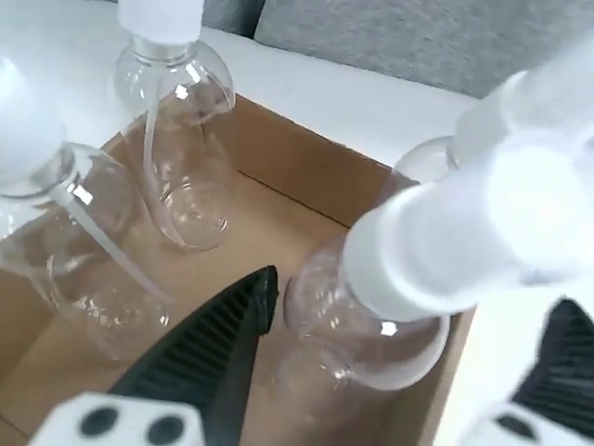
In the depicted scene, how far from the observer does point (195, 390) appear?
85mm

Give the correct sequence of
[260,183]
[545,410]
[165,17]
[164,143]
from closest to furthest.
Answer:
1. [545,410]
2. [165,17]
3. [164,143]
4. [260,183]

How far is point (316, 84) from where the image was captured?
11.34 inches

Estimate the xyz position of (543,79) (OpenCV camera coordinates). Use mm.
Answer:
(50, -30, 88)

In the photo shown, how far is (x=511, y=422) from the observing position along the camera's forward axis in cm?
7.2

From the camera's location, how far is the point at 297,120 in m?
0.269

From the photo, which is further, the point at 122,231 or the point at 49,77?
the point at 49,77

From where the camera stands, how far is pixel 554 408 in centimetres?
7.8

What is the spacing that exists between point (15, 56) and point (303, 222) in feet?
0.729

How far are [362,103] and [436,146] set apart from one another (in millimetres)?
170

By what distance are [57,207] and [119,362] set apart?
9.7cm

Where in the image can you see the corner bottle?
(371,344)

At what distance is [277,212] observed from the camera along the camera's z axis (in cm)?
22.7

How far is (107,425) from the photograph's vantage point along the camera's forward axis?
0.228 ft

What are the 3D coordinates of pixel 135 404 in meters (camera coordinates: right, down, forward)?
(-0.030, 0.032, 0.074)

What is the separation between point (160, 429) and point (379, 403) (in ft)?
0.419

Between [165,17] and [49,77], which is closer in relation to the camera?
[165,17]

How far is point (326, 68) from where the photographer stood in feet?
0.974
